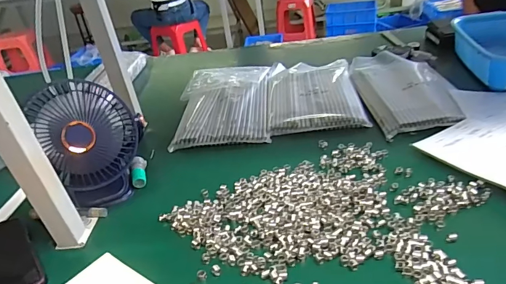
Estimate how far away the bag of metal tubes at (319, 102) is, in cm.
82.5
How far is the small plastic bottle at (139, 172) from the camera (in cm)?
63.7
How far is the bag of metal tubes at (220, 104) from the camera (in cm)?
82.3
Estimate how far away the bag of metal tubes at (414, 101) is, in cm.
79.4
